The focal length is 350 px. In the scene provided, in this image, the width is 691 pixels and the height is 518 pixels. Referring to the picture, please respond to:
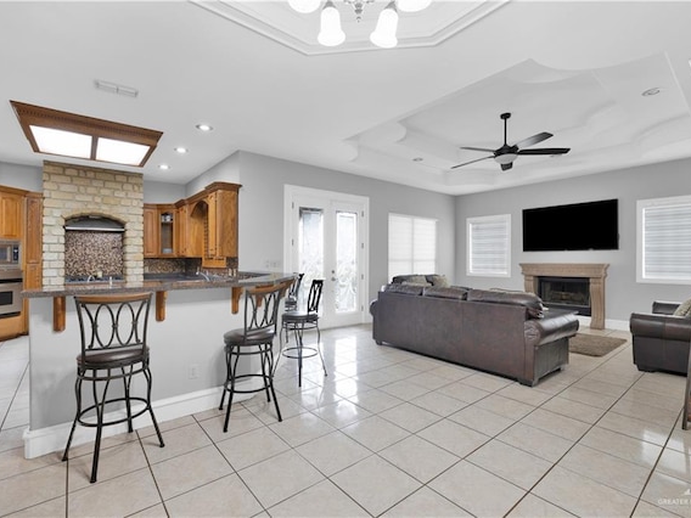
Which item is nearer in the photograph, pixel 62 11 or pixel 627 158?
pixel 62 11

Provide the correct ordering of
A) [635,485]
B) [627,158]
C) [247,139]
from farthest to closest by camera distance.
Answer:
[627,158] > [247,139] > [635,485]

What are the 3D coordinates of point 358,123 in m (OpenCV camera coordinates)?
(0.15, -1.58, 4.07)

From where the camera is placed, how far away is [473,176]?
7278 mm

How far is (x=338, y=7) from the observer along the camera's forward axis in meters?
2.41

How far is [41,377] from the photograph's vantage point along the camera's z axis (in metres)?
2.28

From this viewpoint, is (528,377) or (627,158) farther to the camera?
(627,158)

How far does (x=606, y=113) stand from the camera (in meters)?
4.61

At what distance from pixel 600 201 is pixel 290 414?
6.66 metres

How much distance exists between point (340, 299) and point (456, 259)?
375cm

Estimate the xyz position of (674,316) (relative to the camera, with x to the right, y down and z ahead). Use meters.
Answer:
(3.54, 0.62, 3.84)

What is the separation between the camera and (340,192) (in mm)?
6253

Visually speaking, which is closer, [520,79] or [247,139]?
[520,79]

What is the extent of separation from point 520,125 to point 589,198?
2.78 metres

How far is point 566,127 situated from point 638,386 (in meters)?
3.58

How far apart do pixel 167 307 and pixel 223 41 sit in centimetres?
205

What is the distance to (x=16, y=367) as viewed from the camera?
397 cm

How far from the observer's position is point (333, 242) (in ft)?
20.2

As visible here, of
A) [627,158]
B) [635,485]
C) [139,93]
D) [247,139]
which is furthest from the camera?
[627,158]

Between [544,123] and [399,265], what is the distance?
361cm

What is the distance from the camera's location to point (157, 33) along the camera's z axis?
240cm

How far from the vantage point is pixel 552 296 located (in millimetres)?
7124

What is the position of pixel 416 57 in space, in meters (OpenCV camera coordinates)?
(0.55, -1.58, 2.75)
